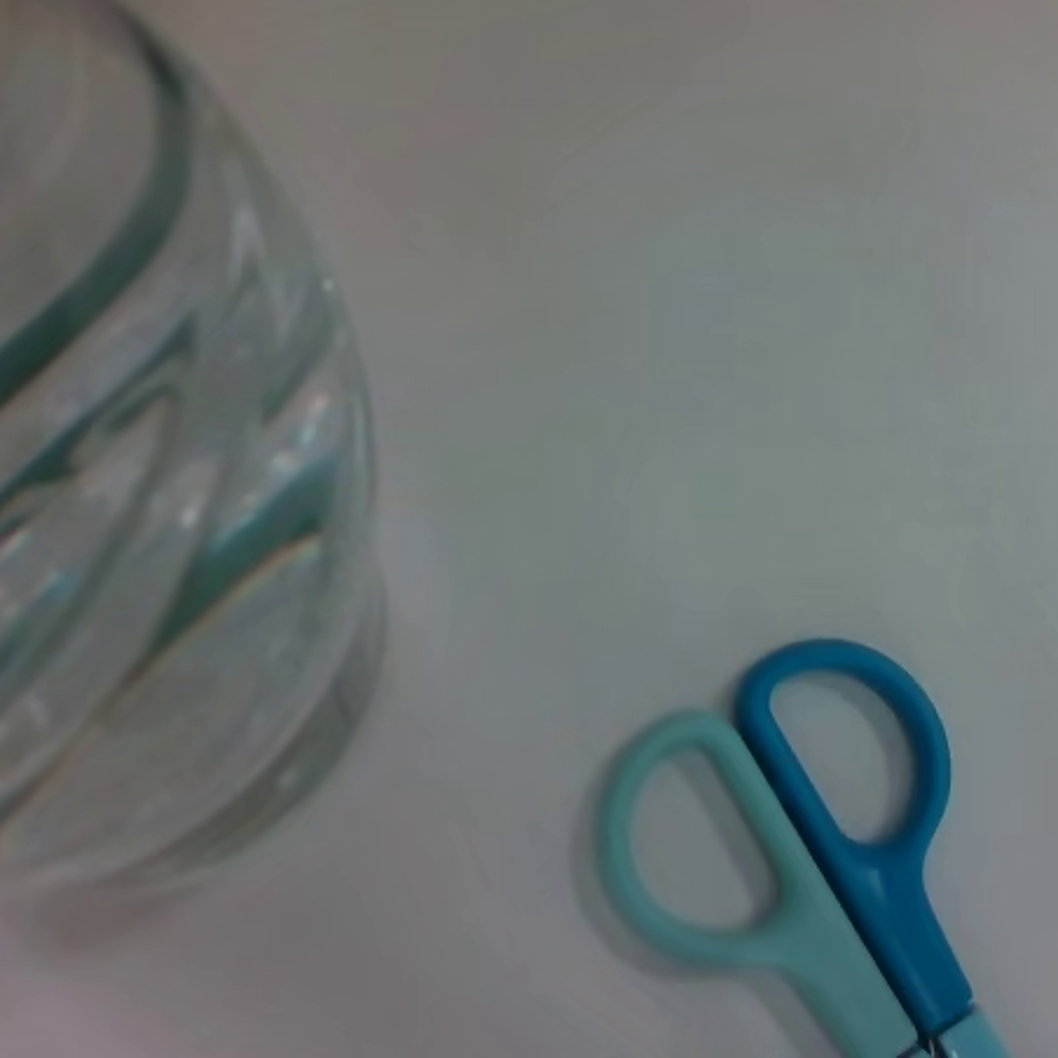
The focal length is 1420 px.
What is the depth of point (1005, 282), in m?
0.234
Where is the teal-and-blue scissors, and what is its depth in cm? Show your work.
Position in the image: (855, 935)
Endpoints: (615, 903), (930, 844)
Size in pixels = √((930 − 615)² + (903 − 844)²) = 320 px
Physical size ≈ 4.6 cm
Depth = focal length × physical size ÷ size in pixels = 1420 × 4.6 ÷ 320 = 20.4 cm
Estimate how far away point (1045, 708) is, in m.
0.216
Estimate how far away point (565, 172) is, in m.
0.224
